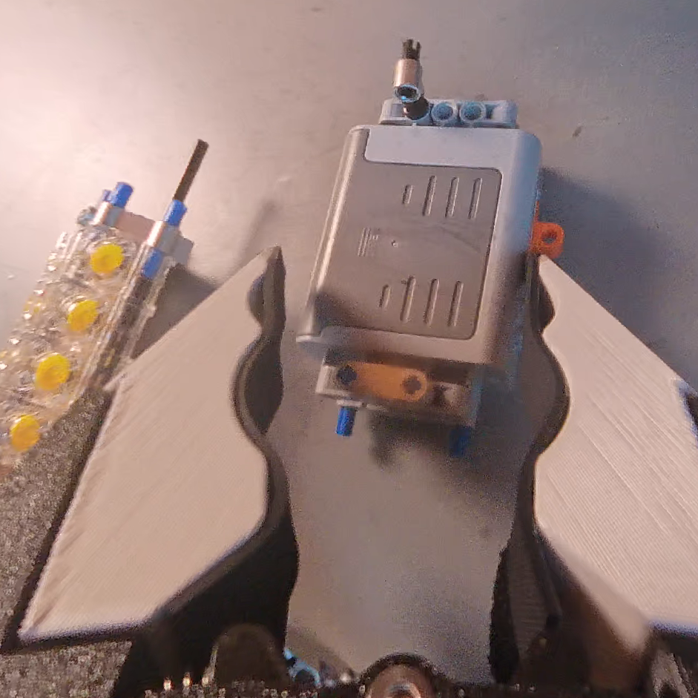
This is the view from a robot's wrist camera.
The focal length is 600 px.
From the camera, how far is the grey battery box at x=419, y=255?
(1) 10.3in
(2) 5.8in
2
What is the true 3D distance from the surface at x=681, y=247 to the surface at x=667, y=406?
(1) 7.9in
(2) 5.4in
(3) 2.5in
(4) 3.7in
4
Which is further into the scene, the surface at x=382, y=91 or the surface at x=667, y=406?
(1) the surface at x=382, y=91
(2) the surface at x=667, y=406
1
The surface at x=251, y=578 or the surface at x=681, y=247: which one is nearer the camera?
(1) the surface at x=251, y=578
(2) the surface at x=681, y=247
1
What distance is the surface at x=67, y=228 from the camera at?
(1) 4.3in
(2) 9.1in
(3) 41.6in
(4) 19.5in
2
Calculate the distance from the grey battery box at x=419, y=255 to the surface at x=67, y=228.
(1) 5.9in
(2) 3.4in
1
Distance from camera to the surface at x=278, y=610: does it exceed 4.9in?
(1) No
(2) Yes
1
